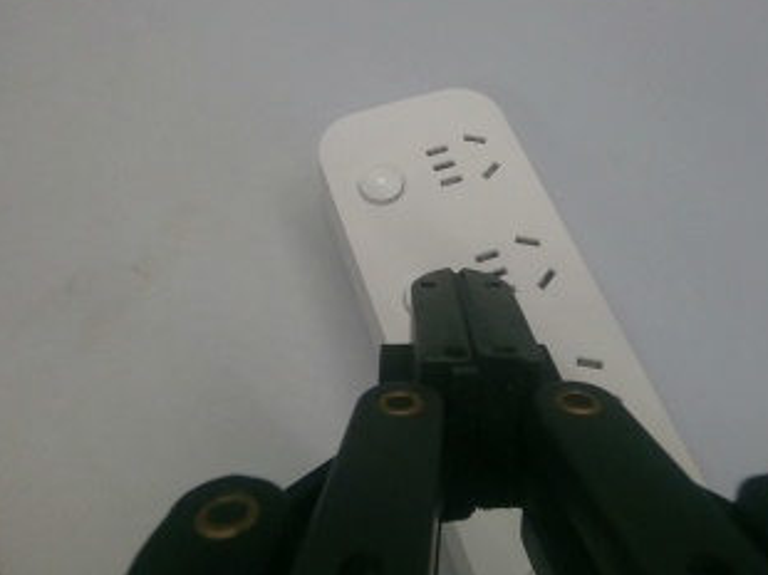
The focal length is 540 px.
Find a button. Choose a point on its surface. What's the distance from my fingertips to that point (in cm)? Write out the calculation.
Where the fingertips would meet: at (440, 311), depth ≈ 11.2 cm
Button: at (380, 184), depth ≈ 17.4 cm
Forward = object depth − fingertip depth = 17.4 − 11.2 = 6.2 cm
Right of the fingertips ≈ -1.5 cm
Down from the fingertips ≈ -3.7 cm
Total distance = √(forward² + right² + down²) = √(6.2² + (-1.5)² + (-3.7)²) = 7.4 cm
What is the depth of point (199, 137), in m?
0.218
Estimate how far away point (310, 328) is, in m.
0.188
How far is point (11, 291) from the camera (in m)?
0.188
